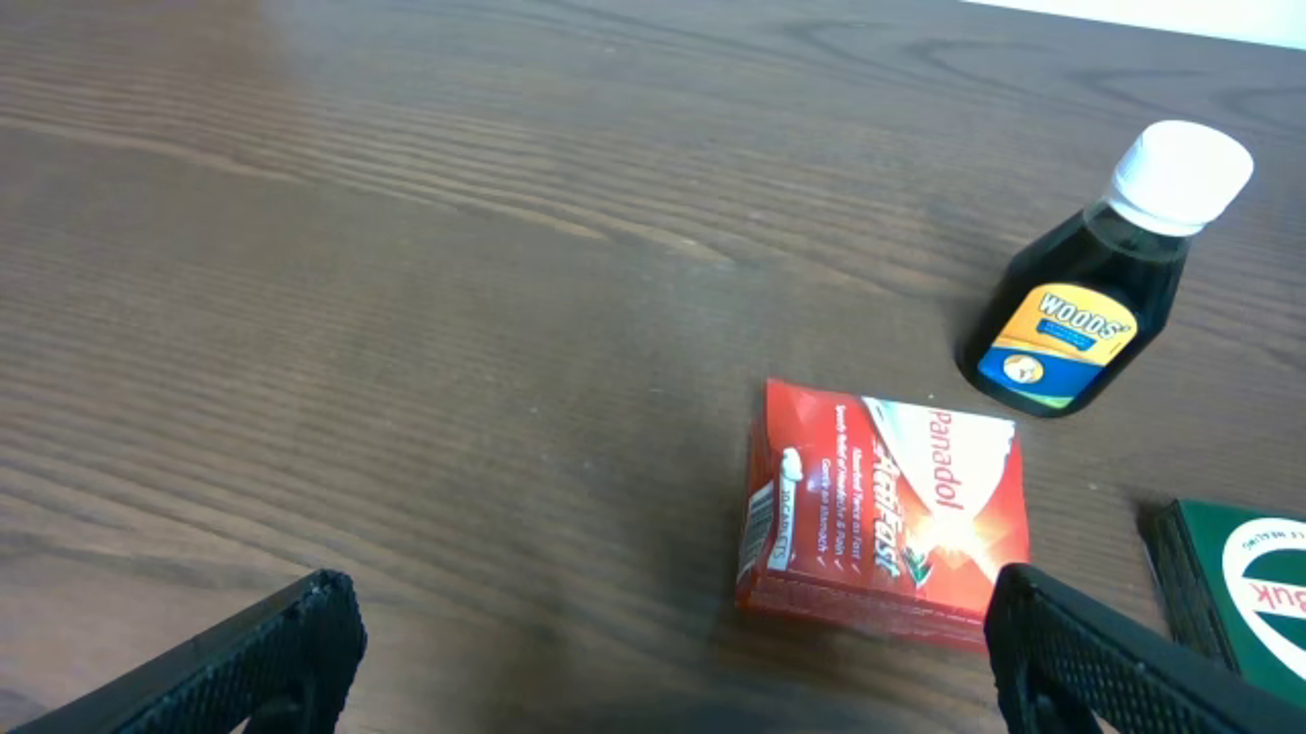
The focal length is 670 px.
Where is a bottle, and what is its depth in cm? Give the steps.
Position in the image: (1076, 312)
Opposite edges: (1065, 222), (1164, 321)
Size in the image = √((1164 - 1065)² + (321 - 222)²) = 140 px
Physical size ≈ 4.6 cm
Depth = focal length × physical size / size in the image = 670 × 4.6 / 140 = 22.0 cm
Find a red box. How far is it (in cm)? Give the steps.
Position in the image: (886, 529)
Opposite edges: (748, 493), (1028, 541)
Size in the image = √((1028 - 748)² + (541 - 493)²) = 284 px
Physical size ≈ 8.3 cm
Depth = focal length × physical size / size in the image = 670 × 8.3 / 284 = 19.6 cm
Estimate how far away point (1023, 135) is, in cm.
38.8
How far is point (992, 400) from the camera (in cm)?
26.7
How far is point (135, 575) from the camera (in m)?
0.209
